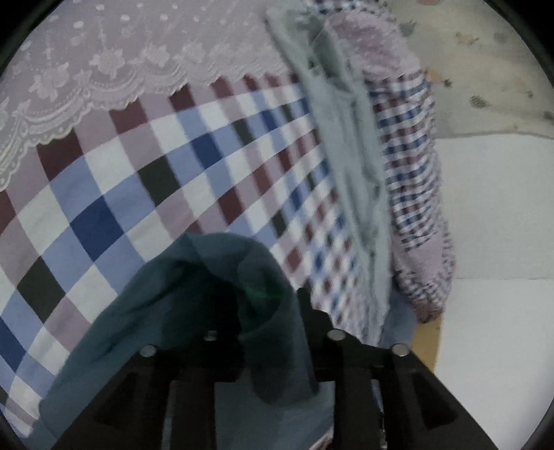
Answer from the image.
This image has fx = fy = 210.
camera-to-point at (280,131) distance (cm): 23
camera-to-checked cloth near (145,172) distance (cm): 11
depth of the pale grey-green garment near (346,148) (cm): 35
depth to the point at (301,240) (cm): 26
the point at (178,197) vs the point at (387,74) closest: point at (178,197)
